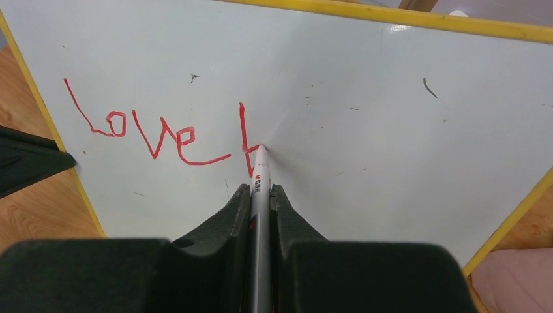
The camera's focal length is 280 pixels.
- Is the camera closer to the spot at (332, 74) than to the spot at (235, 151)?
- yes
- Distance of the spot at (261, 73) from the lens?
- 158 mm
- Of the spot at (494, 92) and the spot at (36, 218), which one is farther from the camera?
- the spot at (36, 218)
- What's the distance from my viewpoint to the spot at (495, 197)?
- 165 mm
- what depth is the spot at (107, 28) at
- 165 mm
